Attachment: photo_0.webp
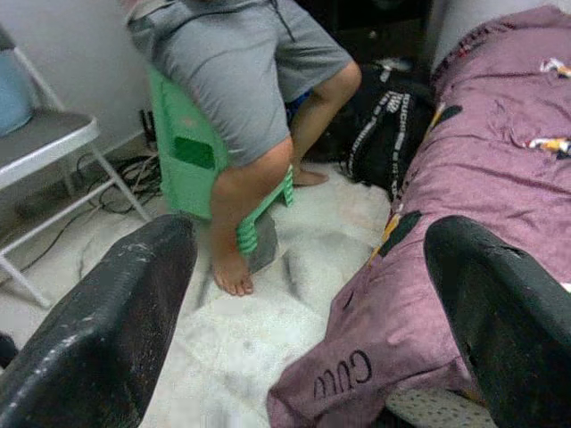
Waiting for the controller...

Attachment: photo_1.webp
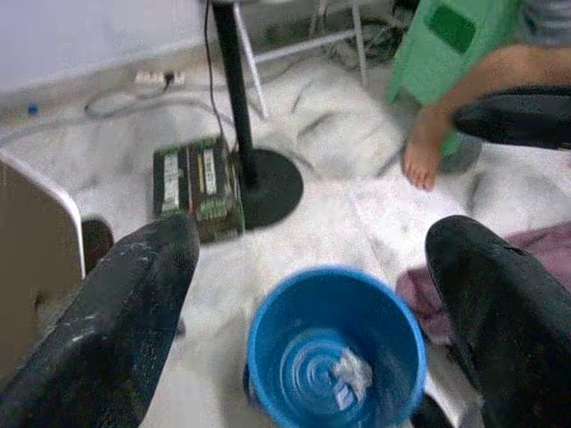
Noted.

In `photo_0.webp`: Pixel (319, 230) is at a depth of one hundred eighteen centimetres.
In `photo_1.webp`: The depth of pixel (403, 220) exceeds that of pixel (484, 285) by eighty-seven centimetres.
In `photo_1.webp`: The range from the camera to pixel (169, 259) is eight centimetres.
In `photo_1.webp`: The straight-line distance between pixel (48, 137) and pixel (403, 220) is one hundred eight centimetres.
